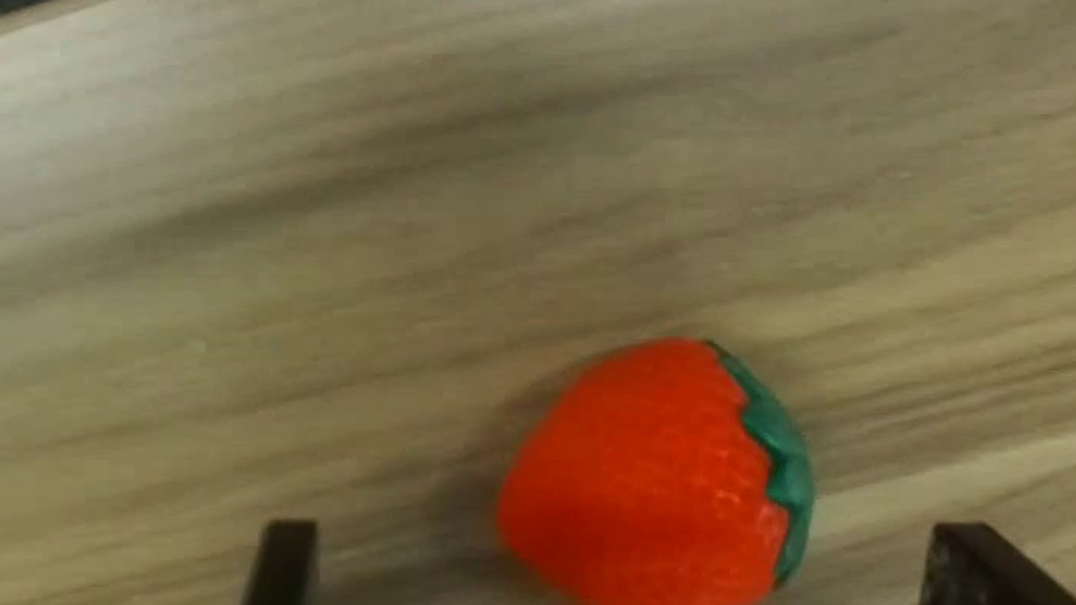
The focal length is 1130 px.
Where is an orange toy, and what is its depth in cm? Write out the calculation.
Pixel: (656, 493)
Edge pixels: (556, 402), (783, 581)
Apparent size = sqrt((783 - 556)^2 + (581 - 402)^2) = 289 px
Actual size ≈ 4.4 cm
Depth = focal length * actual size / apparent size = 1130 * 4.4 / 289 = 17.2 cm
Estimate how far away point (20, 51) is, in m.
0.18
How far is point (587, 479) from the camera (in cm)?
17.4
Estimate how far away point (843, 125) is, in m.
0.19
